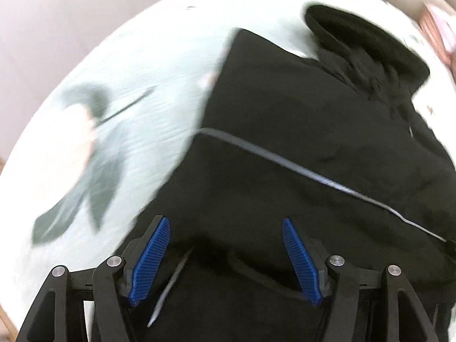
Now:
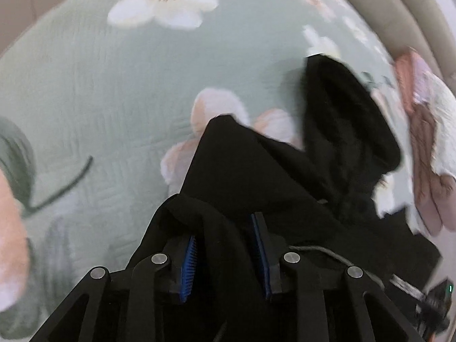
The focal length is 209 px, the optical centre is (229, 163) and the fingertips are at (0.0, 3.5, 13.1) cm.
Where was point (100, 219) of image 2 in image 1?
[152, 117]
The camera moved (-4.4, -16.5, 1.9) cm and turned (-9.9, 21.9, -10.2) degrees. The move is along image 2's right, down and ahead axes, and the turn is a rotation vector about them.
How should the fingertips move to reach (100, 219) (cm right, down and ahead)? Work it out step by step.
In image 1: (152, 117)
Lens distortion: too large to triangulate
Depth by eye ≈ 15.6 cm
Right of the camera ≈ -11.4 cm
Down from the camera ≈ 5.0 cm
From the fingertips = (right, down, depth) − fingertips = (-11.4, 5.0, 15.6) − (0.0, 3.5, 13.1) = (-11.4, 1.5, 2.5) cm
Is that point where the fingertips would close? no
